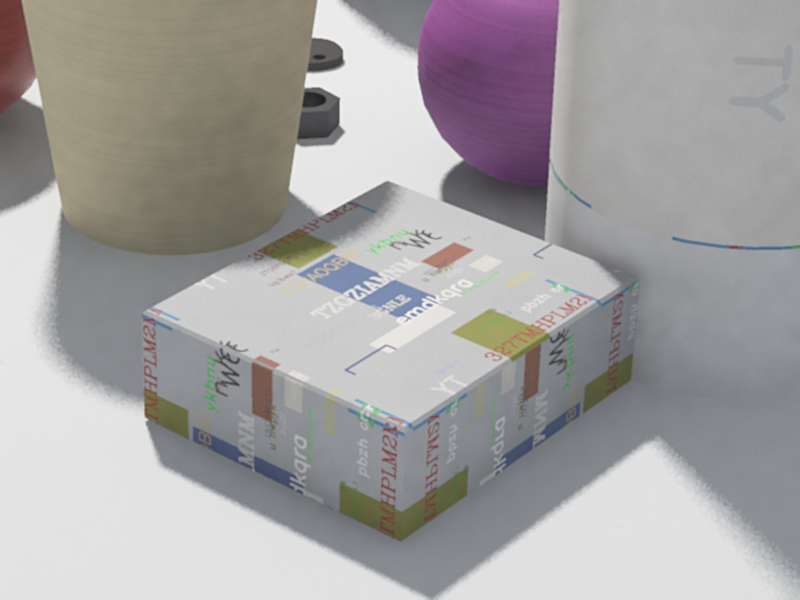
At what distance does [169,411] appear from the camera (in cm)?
56.5

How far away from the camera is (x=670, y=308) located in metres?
0.579

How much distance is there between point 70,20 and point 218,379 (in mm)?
110

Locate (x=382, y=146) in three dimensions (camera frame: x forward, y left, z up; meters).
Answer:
(0.699, 0.005, 0.043)

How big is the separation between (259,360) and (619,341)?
0.091 m

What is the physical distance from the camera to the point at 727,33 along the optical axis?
1.779ft

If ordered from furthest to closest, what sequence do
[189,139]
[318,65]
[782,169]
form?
1. [318,65]
2. [189,139]
3. [782,169]

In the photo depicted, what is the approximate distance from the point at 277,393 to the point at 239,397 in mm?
12

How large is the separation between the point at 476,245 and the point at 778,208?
0.073 m

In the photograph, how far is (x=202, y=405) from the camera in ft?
1.826

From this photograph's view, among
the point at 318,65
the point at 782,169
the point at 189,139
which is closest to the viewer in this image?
the point at 782,169

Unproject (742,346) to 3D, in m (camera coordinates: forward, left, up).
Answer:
(0.580, -0.080, -0.011)

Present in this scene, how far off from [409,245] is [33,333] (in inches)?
3.74

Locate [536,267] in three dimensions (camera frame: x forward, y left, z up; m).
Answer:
(0.580, -0.032, 0.008)

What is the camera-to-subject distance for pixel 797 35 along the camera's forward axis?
1.776ft

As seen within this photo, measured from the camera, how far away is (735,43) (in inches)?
21.38

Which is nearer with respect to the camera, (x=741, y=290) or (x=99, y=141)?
(x=741, y=290)

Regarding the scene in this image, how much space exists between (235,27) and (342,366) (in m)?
0.108

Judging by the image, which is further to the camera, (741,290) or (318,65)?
(318,65)

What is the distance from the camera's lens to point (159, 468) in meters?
0.555

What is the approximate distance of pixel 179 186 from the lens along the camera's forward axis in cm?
62.8

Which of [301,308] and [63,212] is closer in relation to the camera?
[301,308]

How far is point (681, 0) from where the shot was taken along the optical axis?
0.543 meters
